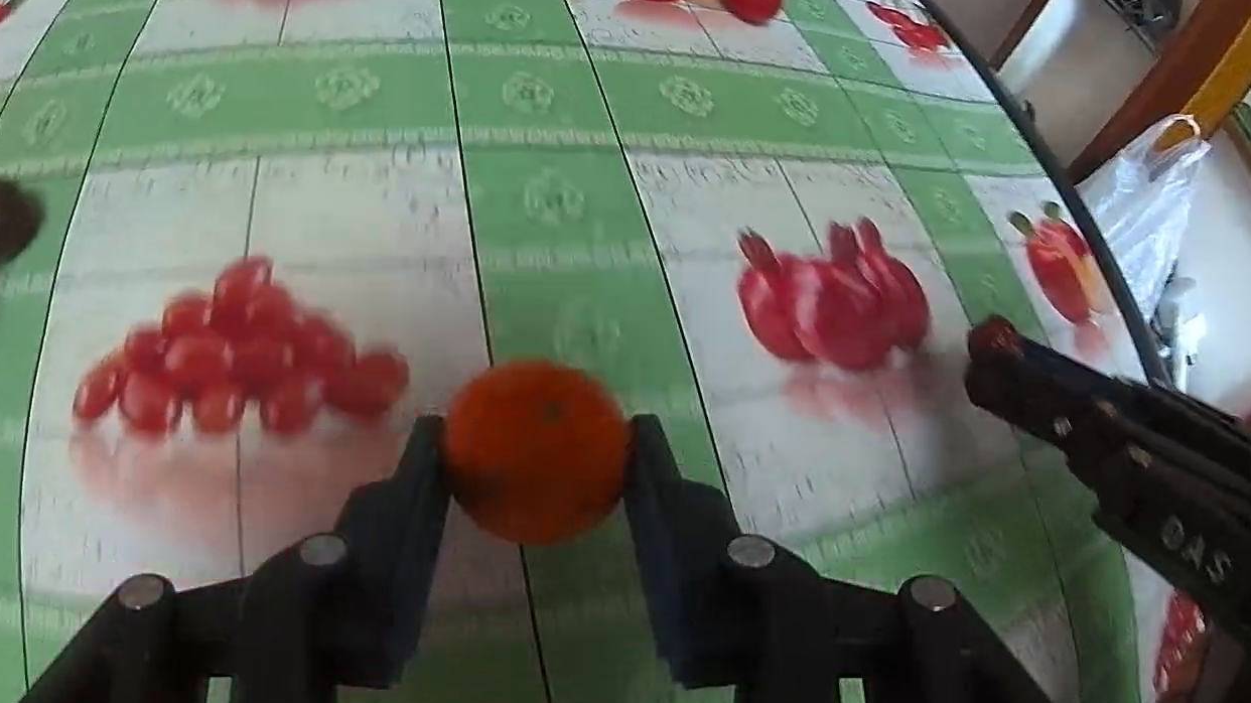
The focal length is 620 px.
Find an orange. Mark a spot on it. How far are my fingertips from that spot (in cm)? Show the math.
Where the fingertips would meet: at (532, 434), depth ≈ 13.1 cm
Orange: at (534, 435), depth ≈ 10.0 cm
Forward = object depth - fingertip depth = 10.0 - 13.1 = -3.1 cm
Right of the fingertips ≈ 0.0 cm
Down from the fingertips ≈ -0.8 cm
Straight-line distance = √(forward² + right² + down²) = √((-3.1)² + 0.0² + (-0.8)²) = 3.2 cm
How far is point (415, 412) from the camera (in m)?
0.152
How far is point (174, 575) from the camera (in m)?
0.117
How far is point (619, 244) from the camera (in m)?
0.194
